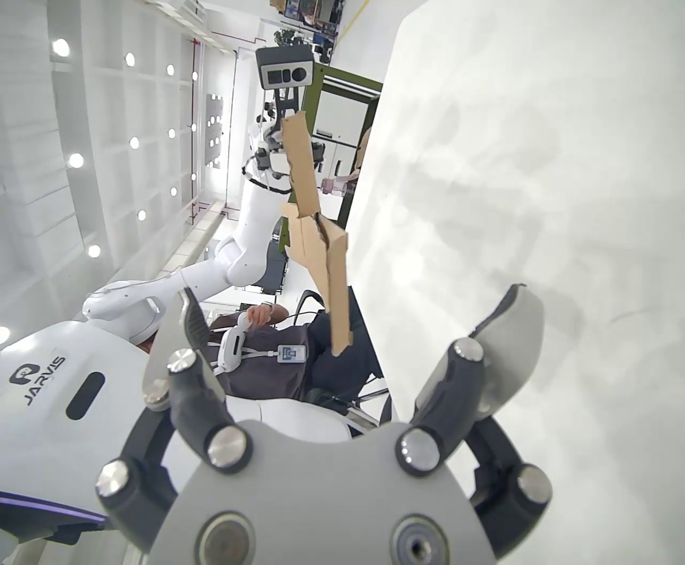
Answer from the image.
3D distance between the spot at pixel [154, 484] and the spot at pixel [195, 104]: 793.1 cm
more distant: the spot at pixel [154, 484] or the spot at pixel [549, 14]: the spot at pixel [549, 14]
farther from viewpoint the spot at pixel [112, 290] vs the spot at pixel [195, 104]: the spot at pixel [195, 104]
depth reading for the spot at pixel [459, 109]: 32.5 cm
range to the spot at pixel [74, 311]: 413.8 cm
